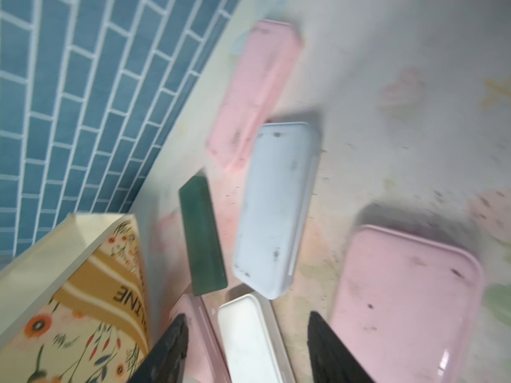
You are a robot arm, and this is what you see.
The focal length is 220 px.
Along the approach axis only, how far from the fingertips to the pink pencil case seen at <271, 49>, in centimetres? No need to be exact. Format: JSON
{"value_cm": 27}
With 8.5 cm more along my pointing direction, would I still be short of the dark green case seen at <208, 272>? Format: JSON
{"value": true}
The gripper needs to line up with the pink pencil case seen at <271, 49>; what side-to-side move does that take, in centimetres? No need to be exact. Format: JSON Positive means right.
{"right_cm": 4}
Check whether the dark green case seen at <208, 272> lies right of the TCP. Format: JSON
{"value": false}
